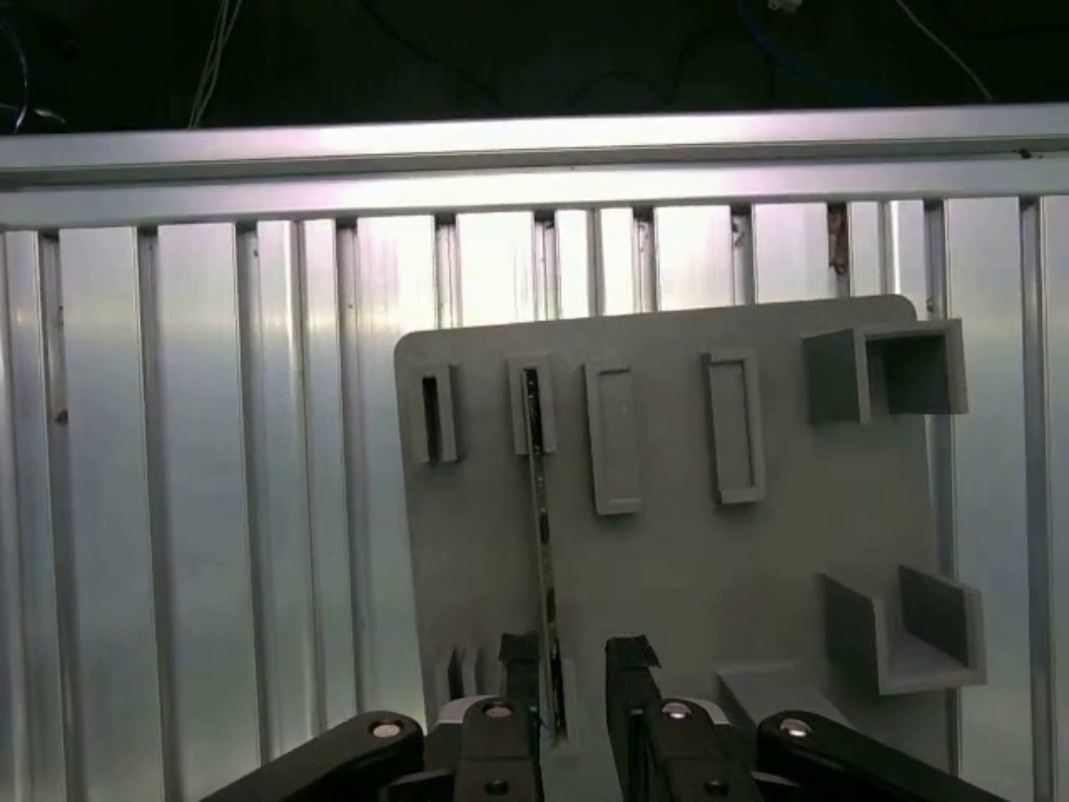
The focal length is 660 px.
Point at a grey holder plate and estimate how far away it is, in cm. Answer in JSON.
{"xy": [707, 505], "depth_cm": 25.9}
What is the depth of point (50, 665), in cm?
26.4
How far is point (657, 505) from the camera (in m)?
0.258
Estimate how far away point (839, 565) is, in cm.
26.0
